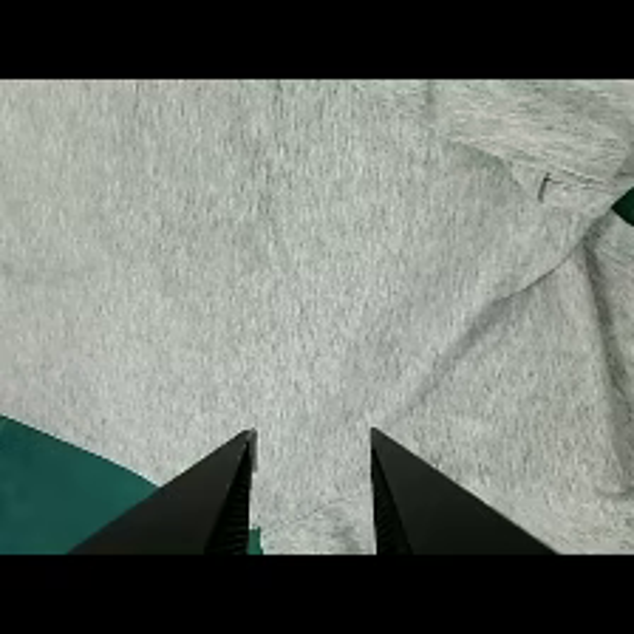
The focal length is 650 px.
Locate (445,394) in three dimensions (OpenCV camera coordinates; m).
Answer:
(0.095, 0.024, 0.360)

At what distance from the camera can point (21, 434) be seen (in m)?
0.48

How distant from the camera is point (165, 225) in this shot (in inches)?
15.75

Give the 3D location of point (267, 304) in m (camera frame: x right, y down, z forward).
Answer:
(-0.005, -0.029, 0.389)

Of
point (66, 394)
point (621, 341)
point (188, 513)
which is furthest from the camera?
point (66, 394)

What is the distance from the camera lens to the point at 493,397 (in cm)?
35.2

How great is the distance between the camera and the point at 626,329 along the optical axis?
0.32 m

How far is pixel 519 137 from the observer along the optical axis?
0.31m

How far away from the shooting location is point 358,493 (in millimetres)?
387

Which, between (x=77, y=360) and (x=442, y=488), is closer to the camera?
(x=442, y=488)

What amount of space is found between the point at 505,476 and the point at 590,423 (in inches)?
2.07

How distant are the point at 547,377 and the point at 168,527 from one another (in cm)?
27.9

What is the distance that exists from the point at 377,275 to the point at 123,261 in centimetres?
16.3

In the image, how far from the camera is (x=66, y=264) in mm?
429

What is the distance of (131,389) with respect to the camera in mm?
433

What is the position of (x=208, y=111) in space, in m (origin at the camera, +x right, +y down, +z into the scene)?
(-0.039, -0.138, 0.373)

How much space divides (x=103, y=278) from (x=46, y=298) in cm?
4.9

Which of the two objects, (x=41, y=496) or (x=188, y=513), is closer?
(x=188, y=513)

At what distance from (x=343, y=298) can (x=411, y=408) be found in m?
0.07

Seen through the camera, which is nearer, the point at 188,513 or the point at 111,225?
the point at 188,513

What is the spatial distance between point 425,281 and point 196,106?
0.17 m

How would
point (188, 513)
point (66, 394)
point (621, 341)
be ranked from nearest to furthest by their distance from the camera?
point (188, 513) < point (621, 341) < point (66, 394)

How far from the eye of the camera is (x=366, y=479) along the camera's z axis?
385 mm
